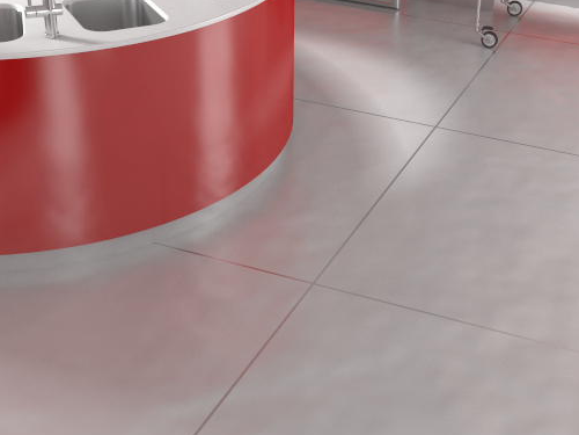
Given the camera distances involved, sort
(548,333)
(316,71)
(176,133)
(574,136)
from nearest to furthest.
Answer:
(548,333), (176,133), (574,136), (316,71)

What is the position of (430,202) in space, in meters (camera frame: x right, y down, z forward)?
(0.61, -0.06, 4.42)

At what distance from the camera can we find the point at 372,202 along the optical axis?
442cm

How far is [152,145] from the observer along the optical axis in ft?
12.8

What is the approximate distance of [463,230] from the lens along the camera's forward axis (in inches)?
166

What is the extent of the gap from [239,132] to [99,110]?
67 centimetres

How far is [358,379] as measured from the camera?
342cm

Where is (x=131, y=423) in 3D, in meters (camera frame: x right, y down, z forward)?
(-0.48, 0.62, 3.26)

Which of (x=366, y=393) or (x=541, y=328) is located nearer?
(x=366, y=393)

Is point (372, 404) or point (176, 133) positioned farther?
point (176, 133)

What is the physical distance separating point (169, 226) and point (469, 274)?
3.94 feet

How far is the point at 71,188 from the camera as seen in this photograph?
151 inches

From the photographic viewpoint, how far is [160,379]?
3.44 m

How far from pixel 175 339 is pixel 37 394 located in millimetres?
485

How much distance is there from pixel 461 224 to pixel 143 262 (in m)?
1.30

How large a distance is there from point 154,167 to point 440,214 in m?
1.23

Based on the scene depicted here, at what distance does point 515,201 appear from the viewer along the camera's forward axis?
4430 mm

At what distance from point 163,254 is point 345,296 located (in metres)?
0.75

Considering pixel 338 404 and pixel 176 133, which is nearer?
pixel 338 404

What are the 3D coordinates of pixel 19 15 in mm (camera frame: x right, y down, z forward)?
(-1020, -765, 3951)

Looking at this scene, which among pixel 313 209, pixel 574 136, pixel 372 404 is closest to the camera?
pixel 372 404

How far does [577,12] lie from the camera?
659 cm

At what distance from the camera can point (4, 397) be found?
338 centimetres
